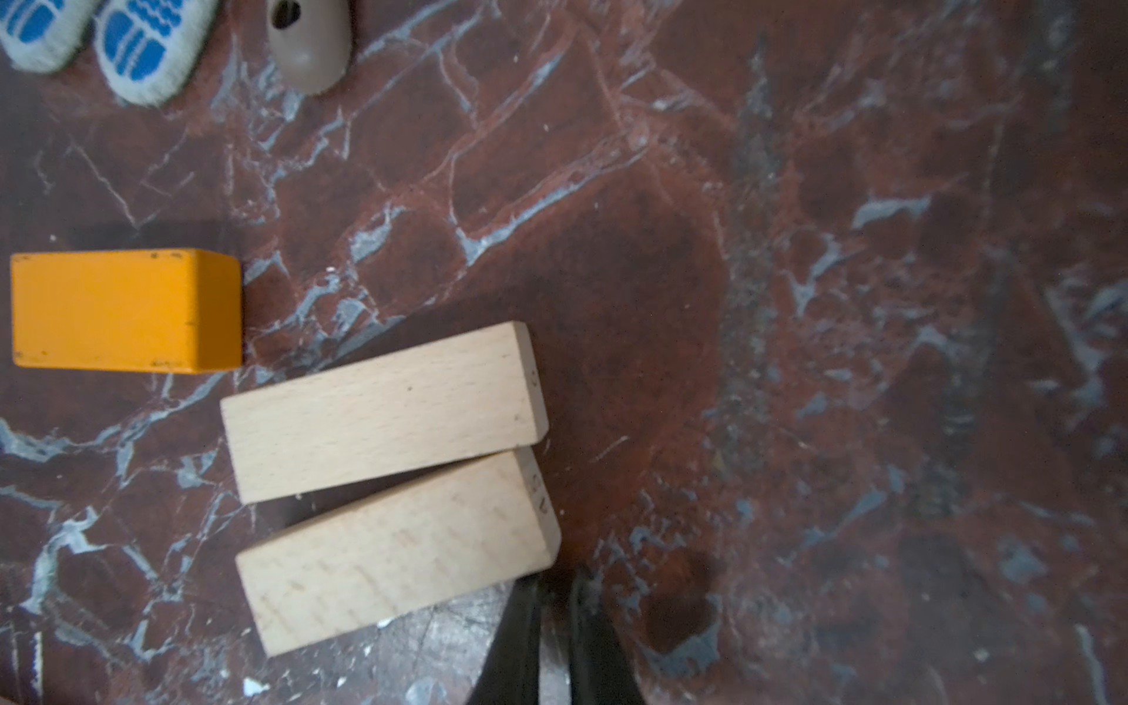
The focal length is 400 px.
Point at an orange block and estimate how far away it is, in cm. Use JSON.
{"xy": [116, 309], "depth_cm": 10.0}
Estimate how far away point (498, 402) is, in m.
0.085
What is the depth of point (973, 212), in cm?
8.2
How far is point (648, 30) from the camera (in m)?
0.091
